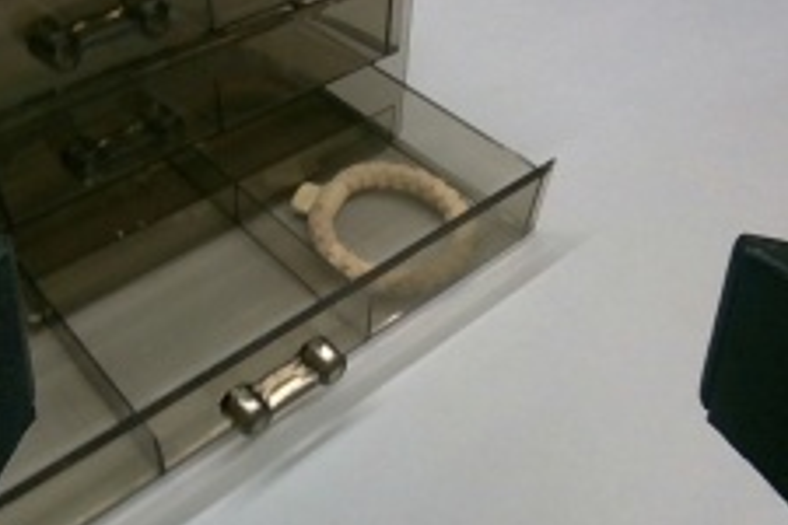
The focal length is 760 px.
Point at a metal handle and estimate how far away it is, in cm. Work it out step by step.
Position in the image: (257, 400)
Opposite edges: (232, 419), (334, 351)
Size in the image = sqrt((334 - 232)**2 + (419 - 351)**2) = 123 px
True size ~ 3.3 cm
Distance = focal length * true size / size in the image = 760 * 3.3 / 123 = 20.4 cm
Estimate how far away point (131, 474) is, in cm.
19.0
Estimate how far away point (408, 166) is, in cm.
27.6
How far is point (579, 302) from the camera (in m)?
0.244
